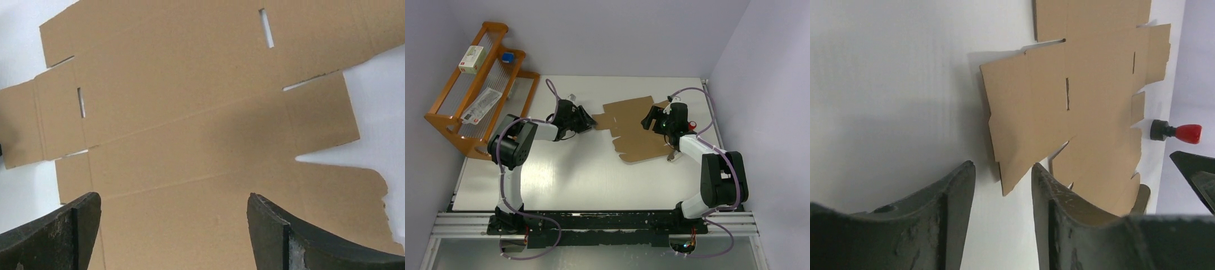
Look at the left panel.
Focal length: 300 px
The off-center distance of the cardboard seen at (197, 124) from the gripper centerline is 1.5 centimetres right.
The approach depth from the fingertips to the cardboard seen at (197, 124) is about 8.9 centimetres.
